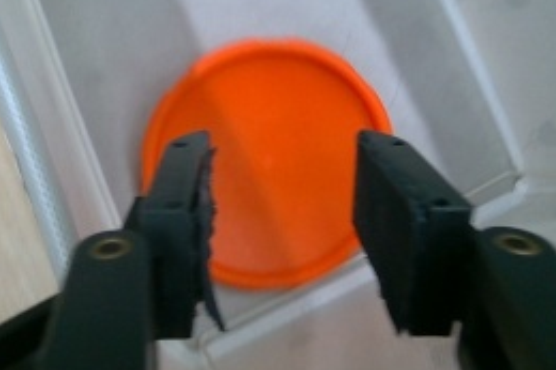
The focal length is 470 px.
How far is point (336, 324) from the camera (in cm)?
29.5
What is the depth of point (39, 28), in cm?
28.7
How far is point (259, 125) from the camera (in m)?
0.295
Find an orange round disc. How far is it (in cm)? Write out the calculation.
Pixel: (270, 152)
Opposite edges: (225, 283), (295, 36)
Span in the image = √((295 − 225)² + (283 − 36)²) = 257 px
True span ≈ 15.8 cm
Depth = focal length × true span / span in the image = 470 × 15.8 / 257 = 28.9 cm
